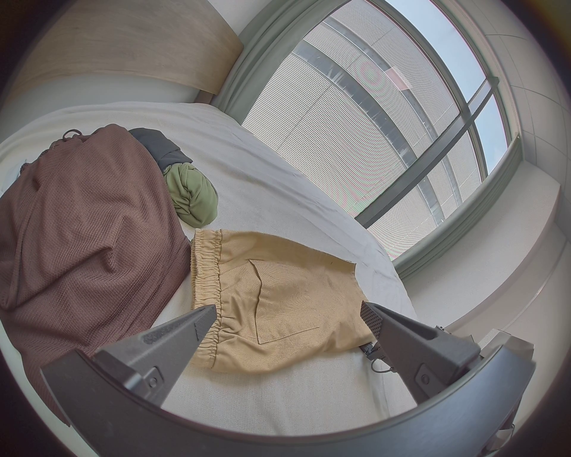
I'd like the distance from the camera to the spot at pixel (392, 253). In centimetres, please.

The spot at pixel (392, 253) sits 152.3 cm from the camera.

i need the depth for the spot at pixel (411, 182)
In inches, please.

The depth of the spot at pixel (411, 182) is 42.4 in.

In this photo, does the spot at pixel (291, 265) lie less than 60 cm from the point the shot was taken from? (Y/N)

Y.

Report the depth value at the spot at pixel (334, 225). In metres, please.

The spot at pixel (334, 225) appears at a camera distance of 0.716 m.

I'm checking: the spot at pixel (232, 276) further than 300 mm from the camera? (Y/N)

N.

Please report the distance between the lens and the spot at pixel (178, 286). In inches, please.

The spot at pixel (178, 286) has a depth from the camera of 6.1 in.

